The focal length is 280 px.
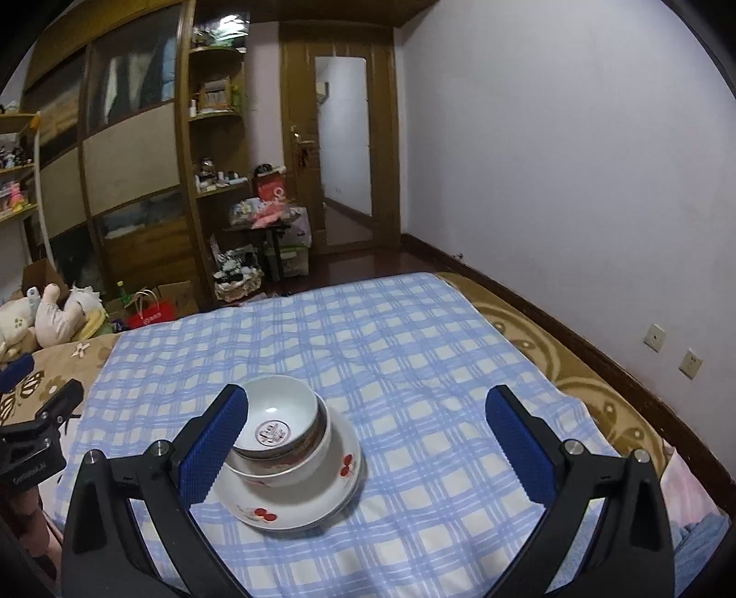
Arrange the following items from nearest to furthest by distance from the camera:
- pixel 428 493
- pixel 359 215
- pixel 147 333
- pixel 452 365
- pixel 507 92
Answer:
pixel 428 493, pixel 452 365, pixel 147 333, pixel 507 92, pixel 359 215

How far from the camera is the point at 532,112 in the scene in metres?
0.925

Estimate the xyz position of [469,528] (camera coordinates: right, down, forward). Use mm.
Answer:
(107, 233, 214)

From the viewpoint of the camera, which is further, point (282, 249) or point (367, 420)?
point (282, 249)

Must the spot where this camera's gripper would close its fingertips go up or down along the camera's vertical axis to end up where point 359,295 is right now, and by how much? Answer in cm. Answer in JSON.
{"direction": "up", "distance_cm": 5.8}

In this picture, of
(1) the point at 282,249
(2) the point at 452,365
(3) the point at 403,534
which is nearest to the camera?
(3) the point at 403,534

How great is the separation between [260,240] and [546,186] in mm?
1687

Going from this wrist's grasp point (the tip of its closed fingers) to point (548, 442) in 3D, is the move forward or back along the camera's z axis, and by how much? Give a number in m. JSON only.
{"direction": "back", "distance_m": 0.066}

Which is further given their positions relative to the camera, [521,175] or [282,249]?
[282,249]

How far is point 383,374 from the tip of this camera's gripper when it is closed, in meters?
0.312

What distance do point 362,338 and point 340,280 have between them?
1.389 meters

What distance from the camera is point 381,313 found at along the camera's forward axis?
58.1 cm

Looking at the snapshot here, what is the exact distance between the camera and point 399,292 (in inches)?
25.99

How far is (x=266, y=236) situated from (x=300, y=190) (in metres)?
0.476

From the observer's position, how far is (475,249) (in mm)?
1647

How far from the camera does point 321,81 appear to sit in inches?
64.61

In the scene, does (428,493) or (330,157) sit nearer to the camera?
(428,493)

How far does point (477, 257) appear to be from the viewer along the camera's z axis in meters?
1.645

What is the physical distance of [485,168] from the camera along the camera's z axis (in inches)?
53.47

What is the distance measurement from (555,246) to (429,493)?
4.033ft

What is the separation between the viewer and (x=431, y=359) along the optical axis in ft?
1.495

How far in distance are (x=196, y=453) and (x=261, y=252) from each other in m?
1.842

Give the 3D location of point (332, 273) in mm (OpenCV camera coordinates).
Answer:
(-246, -223, 1988)

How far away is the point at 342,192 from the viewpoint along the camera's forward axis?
2.229 meters

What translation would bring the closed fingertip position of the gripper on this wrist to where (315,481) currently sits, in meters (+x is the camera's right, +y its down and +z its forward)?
(-0.060, 0.164, 0.143)

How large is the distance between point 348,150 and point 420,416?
218.0cm

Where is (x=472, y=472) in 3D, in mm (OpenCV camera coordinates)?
(121, 192, 269)
